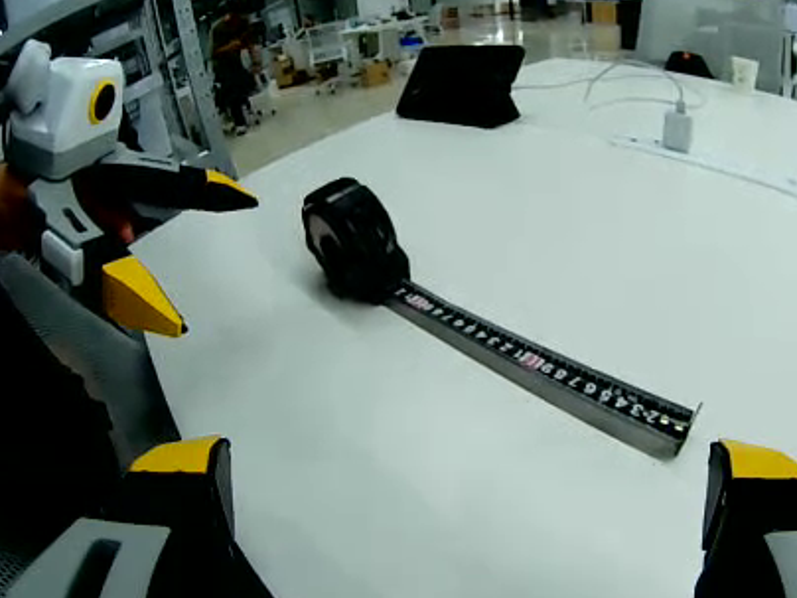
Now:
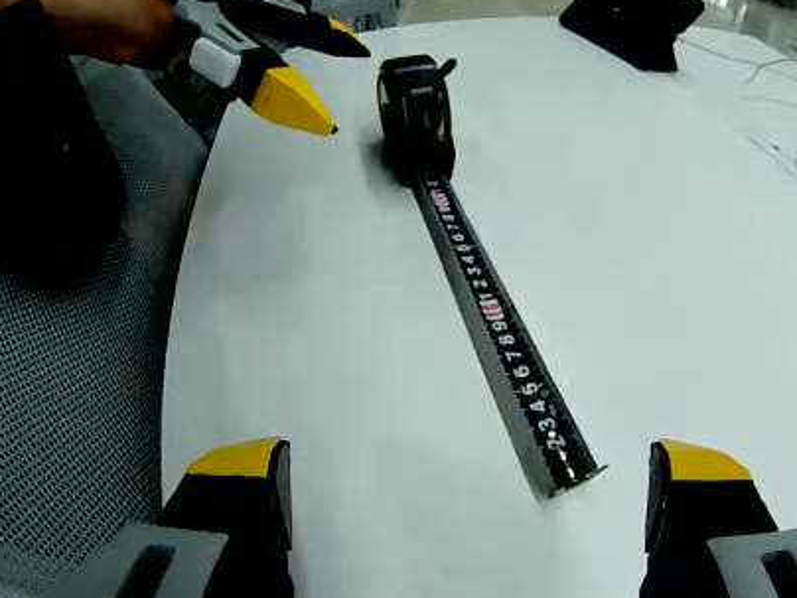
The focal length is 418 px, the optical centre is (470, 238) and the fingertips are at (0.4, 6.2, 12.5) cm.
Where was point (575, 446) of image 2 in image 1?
[666, 409]
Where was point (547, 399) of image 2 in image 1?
[623, 394]
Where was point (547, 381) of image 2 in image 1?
[614, 383]
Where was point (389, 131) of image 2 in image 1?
[330, 263]
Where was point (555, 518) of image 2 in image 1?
[681, 467]
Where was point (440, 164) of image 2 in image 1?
[397, 273]
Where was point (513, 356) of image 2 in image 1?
[576, 381]
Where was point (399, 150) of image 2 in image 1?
[356, 274]
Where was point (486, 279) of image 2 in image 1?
[508, 341]
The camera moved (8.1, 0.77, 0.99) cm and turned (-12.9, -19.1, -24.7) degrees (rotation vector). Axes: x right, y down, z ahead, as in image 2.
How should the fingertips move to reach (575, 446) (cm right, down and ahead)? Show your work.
Same point in image 1: (666, 409)
Lens distortion: large, but it has little effect on this depth
Corrected for the turn = (666, 409) rotated by (12.9, 19.1, 24.7) degrees = (750, 434)
Shift in x = 750 - 575 = 175 px
Pixels from centre = 750 - 470 = 280 px
Depth = (focal length * move right - pixels from centre * move ahead) / shift = (418 * 8.1 - 280 * 0.99) / 175 = (3385.8 - 277.2) / 175 = 3108.6 / 175 = 17.8 cm
Right of the camera ≈ 5.0 cm
Down from the camera ≈ 9.9 cm
From the fingertips = (right, down, depth) - fingertips = (5.0, 9.9, 17.8) - (0.4, 6.2, 12.5) = (4.6, 3.7, 5.3) cm
Would the fingertips close on that exact spot? no
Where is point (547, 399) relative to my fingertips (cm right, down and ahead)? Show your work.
Same point in image 1: (623, 394)
Lens distortion: large, but it has little effect on this depth
Corrected for the turn = (623, 394) rotated by (12.9, 19.1, 24.7) degrees = (711, 395)
Shift in x = 711 - 547 = 164 px
Pixels from centre = 711 - 470 = 241 px
Depth = (focal length * move right - pixels from centre * move ahead) / shift = (418 * 8.1 - 241 * 0.99) / 164 = (3385.8 - 238.59) / 164 = 3147.21 / 164 = 19.2 cm
Right of the camera ≈ 3.8 cm
Down from the camera ≈ 7.9 cm
From the fingertips = (right, down, depth) - fingertips = (3.8, 7.9, 19.2) - (0.4, 6.2, 12.5) = (3.4, 1.7, 6.7) cm
Would the fingertips close on that exact spot? no
